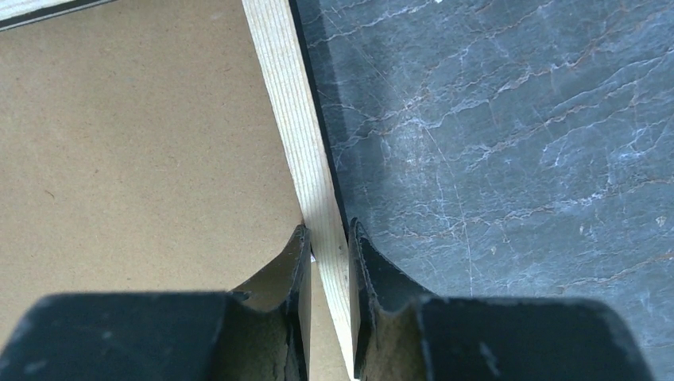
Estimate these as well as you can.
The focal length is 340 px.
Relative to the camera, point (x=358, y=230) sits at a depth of 13.3cm.
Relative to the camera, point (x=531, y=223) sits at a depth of 15.7cm.
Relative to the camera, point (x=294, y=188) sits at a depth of 15.1cm.
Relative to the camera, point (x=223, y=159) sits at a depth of 14.7cm.
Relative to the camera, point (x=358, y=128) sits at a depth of 14.4cm.
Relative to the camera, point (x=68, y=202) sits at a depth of 15.9cm.
